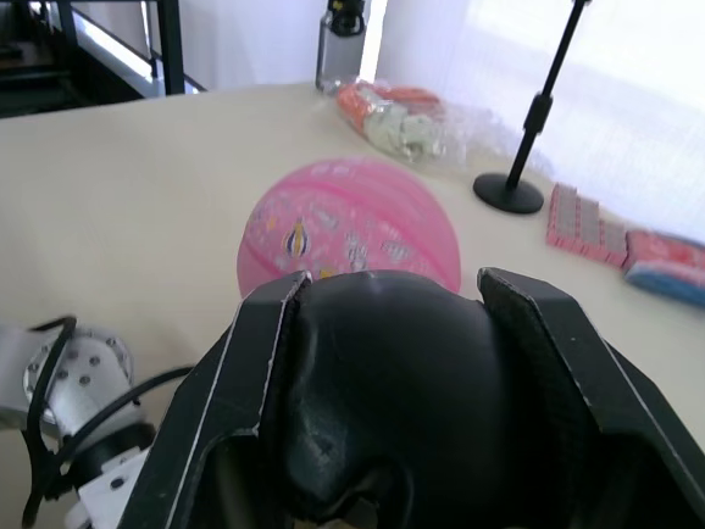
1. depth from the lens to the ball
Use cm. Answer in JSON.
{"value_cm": 30.8}
